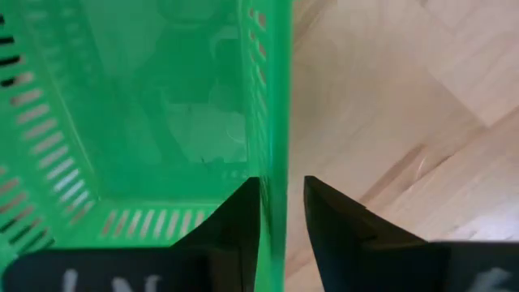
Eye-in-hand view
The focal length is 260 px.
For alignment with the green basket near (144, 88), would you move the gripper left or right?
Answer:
left
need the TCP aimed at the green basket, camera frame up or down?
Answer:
up
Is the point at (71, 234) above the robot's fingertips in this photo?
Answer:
no
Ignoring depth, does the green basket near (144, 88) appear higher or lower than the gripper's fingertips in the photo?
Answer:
higher
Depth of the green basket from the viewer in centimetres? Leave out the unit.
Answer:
12.3
